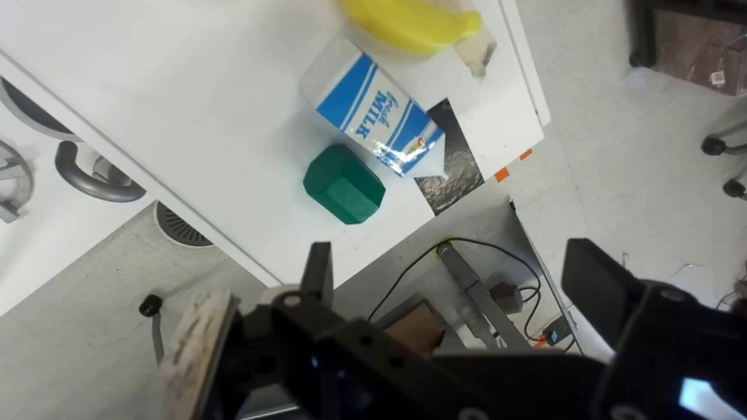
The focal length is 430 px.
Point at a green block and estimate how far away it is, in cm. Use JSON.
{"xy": [344, 185], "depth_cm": 25.7}
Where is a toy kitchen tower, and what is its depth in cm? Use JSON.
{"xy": [192, 116], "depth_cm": 24.8}
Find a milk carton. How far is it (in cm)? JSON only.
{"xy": [379, 114], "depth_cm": 23.1}
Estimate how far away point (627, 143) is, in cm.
151.5
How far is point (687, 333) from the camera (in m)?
0.094
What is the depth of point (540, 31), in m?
1.169
